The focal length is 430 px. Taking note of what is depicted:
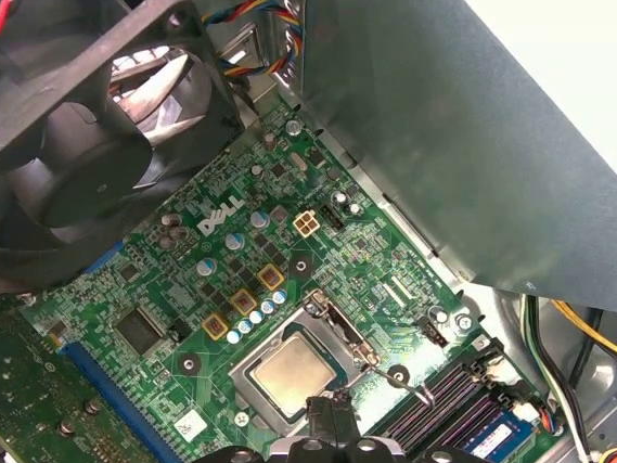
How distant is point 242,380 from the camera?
211mm

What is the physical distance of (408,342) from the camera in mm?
219

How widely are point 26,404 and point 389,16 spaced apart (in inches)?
7.15

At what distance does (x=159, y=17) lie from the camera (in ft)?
0.25

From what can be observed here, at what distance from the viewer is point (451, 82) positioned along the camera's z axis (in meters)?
0.10

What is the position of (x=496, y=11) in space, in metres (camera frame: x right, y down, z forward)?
(0.035, -0.041, 0.081)

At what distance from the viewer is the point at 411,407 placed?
0.21 m

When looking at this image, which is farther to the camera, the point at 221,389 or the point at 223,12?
the point at 221,389

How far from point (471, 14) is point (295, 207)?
14.6cm

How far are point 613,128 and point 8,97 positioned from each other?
0.11 m

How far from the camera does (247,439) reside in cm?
21.4

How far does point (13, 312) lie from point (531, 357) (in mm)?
257

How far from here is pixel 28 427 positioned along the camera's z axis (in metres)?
0.15

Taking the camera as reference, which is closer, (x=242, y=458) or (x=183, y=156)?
(x=242, y=458)

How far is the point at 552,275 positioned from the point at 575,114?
0.228 ft

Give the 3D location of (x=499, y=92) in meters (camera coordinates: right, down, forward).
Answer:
(0.040, -0.029, 0.091)

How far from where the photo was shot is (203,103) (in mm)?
143

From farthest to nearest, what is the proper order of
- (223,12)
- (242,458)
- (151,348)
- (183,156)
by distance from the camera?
(151,348) > (183,156) > (223,12) > (242,458)

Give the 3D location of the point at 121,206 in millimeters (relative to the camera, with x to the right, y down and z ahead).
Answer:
(-71, -9, 162)

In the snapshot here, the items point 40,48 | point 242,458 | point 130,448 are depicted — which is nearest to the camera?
point 40,48

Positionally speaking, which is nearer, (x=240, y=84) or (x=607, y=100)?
(x=607, y=100)

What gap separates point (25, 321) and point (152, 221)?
73mm

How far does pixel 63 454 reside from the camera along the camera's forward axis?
6.14 inches
